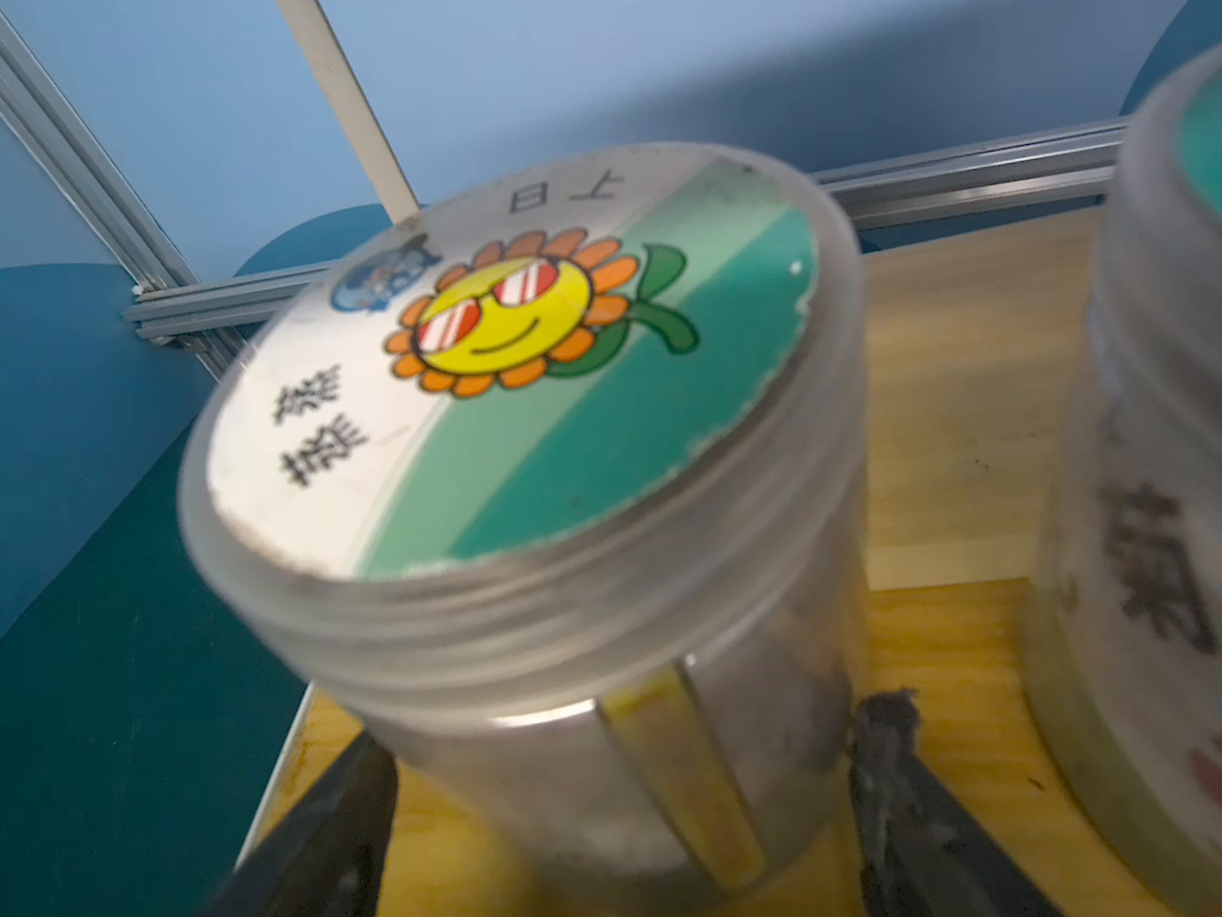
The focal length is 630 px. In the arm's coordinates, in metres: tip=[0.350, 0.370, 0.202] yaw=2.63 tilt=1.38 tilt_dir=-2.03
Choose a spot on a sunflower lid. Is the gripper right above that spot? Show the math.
Sunflower lid: at (509, 367)
Going straight down, the gripper lands at: (608, 775)
Error right in the image ≈ 0.006 m, after correcting for the viewing angle (in raw pixels, the point is left of the landing spot)
Error up in the image ≈ 0.015 m
Image right, in the arm's axes = (cos(yaw), sin(yaw)) = (cos(2.63), sin(2.63)) = (-0.872, 0.490)
Image up, in the arm's axes = (-sin(yaw), cos(yaw)) = (-0.490, -0.872)
Move = error right × image right + error up × image up = 0.006 × (-0.872, 0.490) + 0.015 × (-0.490, -0.872) = (-0.013, -0.010) m
New position = tip + move = (0.350, 0.370) + (-0.013, -0.010) = (0.337, 0.360) m
Length of the move = √((-0.013)² + (-0.010)²) = 0.016 m
Lined up (within 0.02 m)? 0.016 < 0.02, so yes
